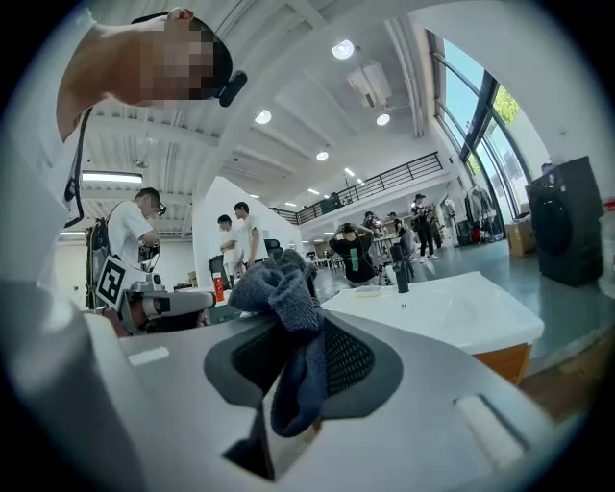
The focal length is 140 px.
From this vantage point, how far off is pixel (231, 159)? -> approximately 6.221 m
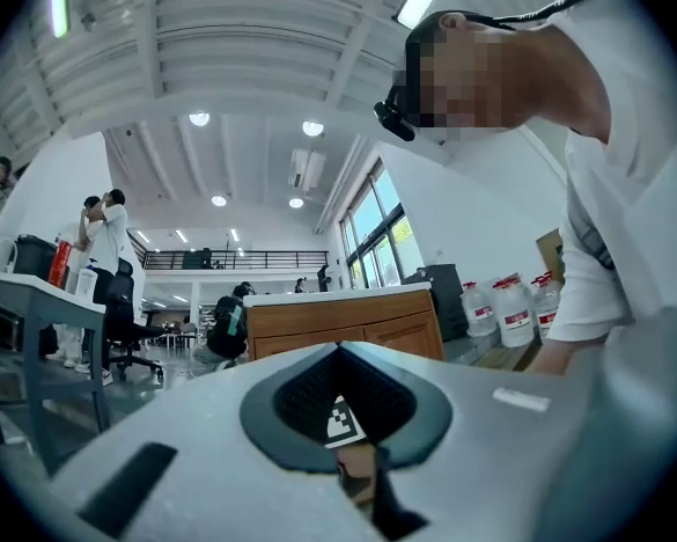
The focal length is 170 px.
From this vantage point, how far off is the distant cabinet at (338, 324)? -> approximately 0.442 m
